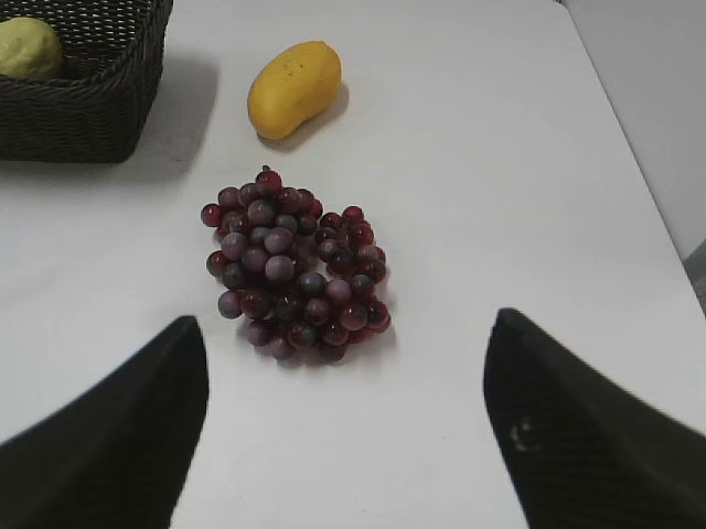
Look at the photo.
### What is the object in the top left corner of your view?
It is a dark woven basket with a yellowish-green fruit inside.

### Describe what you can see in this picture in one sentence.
A bunch of dark red grapes and a yellow oval fruit lie on a white surface, with a dark woven basket holding a yellowish-green fruit at the upper left and two blurry dark gripper fingers in the foreground.

### How far is the point at (261, 376) from where the picture was taken?
37.3 cm

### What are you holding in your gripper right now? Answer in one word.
Nothing

### checking depth order, the point at (673, 408) or the point at (3, 280) nearer the camera?
The point at (673, 408)

### Next: the basket at (83, 110) or the spot at (30, 46), which is closer to the camera?
The basket

### Distance from the point at (307, 27) to the basket at (83, 110)?
30.8 cm

